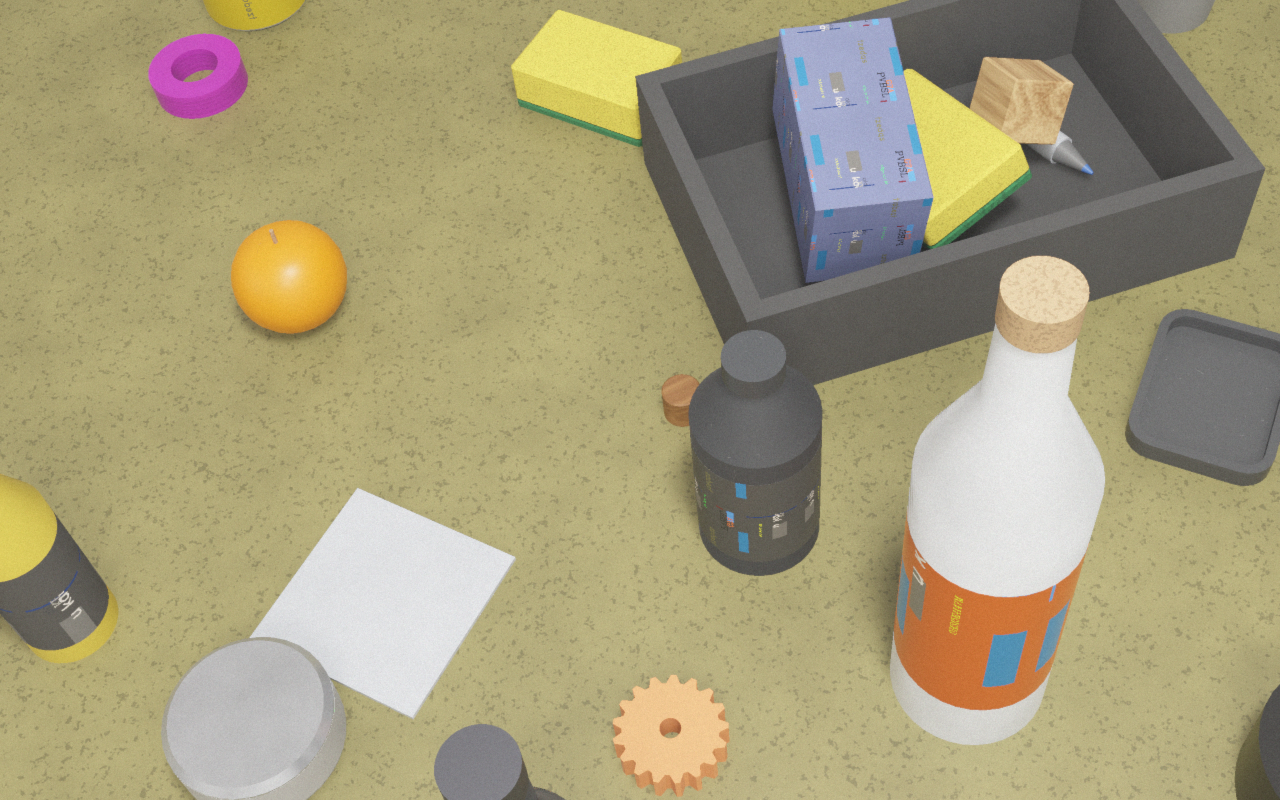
I wonder if the cylinder @ <678, 398> is further away from the camera than the sponge @ <589, 74>. Format: JSON
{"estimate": false}
The gear @ <677, 752> farther than the bottle @ <998, 521> by in cm? Format: JSON
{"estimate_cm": 14.9}
From this vantage point, how far off is the surface at <431, 795> in cm? Format: JSON
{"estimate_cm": 77.6}
In this picture, how far from the camera is the surface at <253, 538> in cm? Format: JSON
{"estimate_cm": 87.0}
